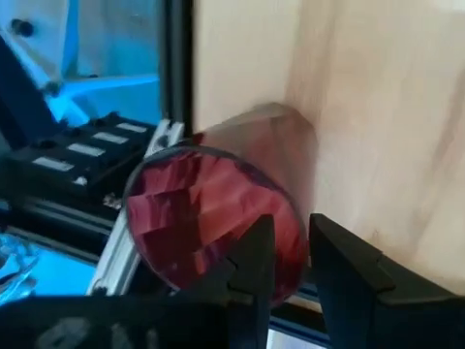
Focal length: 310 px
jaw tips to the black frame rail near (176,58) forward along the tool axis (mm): 147
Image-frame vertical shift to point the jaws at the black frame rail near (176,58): up
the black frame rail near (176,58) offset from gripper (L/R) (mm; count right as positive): -76
